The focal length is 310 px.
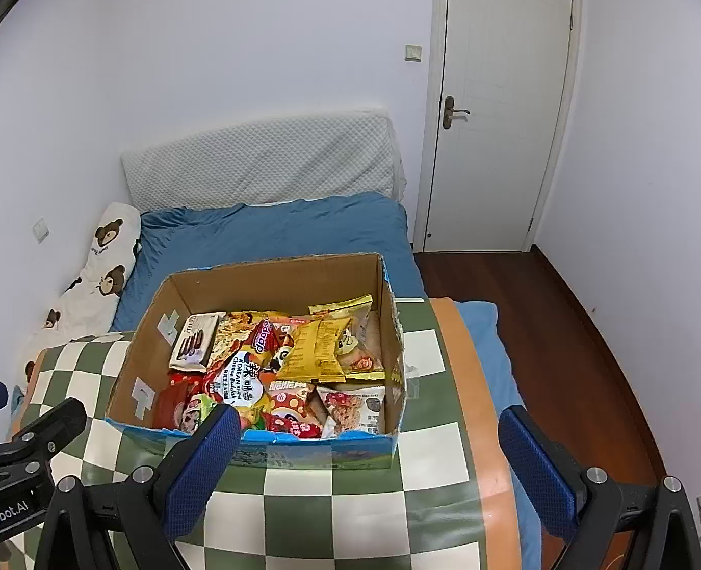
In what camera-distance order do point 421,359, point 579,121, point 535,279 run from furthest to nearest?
point 535,279 → point 579,121 → point 421,359

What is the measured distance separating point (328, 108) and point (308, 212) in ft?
1.80

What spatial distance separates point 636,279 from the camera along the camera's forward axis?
3.440 feet

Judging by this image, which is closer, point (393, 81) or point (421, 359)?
point (421, 359)

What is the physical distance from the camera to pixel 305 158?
4.894 feet

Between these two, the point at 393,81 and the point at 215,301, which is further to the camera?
the point at 393,81

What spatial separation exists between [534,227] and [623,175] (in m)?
0.85

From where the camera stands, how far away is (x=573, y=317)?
153.2 centimetres

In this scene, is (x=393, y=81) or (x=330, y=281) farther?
(x=393, y=81)

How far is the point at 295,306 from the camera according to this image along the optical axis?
46.5 cm

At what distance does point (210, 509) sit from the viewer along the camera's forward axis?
0.27 m

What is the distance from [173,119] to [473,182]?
1.71m

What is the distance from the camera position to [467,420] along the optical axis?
32.4cm

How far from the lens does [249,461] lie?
29.3cm

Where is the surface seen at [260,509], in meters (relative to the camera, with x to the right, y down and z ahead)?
(-0.104, 0.242, 0.271)

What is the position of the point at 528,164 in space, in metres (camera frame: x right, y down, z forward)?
(1.051, -0.753, 1.582)

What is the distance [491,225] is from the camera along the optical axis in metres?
1.87

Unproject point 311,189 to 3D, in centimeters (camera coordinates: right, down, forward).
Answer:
(-20.3, -49.8, 158.1)

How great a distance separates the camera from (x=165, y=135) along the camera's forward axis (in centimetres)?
135.6

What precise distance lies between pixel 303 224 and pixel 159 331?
3.412 feet

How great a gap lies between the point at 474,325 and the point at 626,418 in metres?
1.42

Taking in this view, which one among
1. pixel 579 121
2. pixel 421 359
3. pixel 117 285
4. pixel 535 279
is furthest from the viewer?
pixel 535 279

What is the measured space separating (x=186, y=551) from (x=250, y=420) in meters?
0.19
